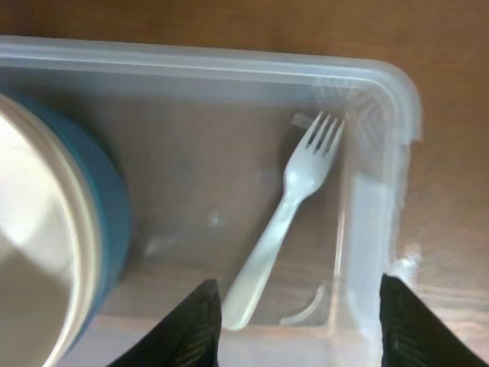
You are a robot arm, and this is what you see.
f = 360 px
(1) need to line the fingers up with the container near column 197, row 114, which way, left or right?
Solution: Left.
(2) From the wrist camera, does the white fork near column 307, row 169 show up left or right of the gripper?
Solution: Right.
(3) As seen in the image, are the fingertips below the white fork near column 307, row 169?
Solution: Yes.
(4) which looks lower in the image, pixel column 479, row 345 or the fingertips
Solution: Pixel column 479, row 345.
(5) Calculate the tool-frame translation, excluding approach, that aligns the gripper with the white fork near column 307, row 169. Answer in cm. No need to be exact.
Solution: Right: 1 cm, down: 3 cm.
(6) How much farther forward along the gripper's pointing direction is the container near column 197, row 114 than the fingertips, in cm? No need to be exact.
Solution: 16 cm.
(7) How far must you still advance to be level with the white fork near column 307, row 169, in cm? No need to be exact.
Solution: 14 cm.
